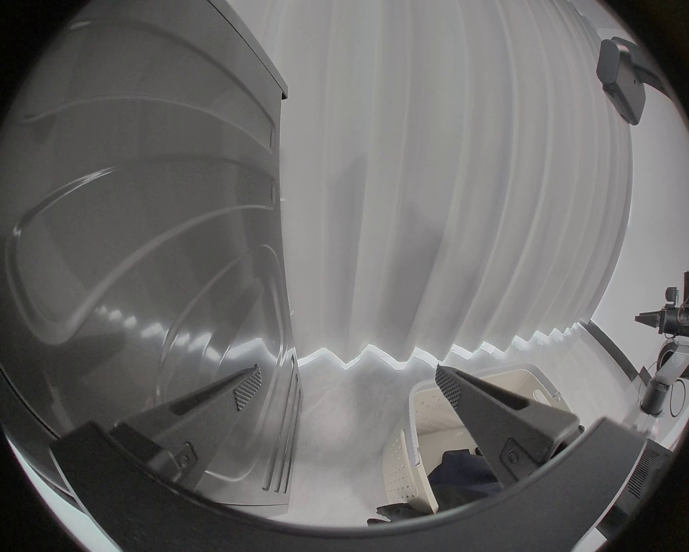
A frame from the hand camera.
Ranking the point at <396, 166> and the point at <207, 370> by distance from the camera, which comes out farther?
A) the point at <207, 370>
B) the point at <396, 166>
B)
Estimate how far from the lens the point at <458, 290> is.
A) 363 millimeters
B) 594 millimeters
B)
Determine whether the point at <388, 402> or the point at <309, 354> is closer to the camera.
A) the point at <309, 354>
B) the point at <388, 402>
B)
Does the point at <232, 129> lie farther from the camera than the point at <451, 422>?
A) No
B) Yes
A)
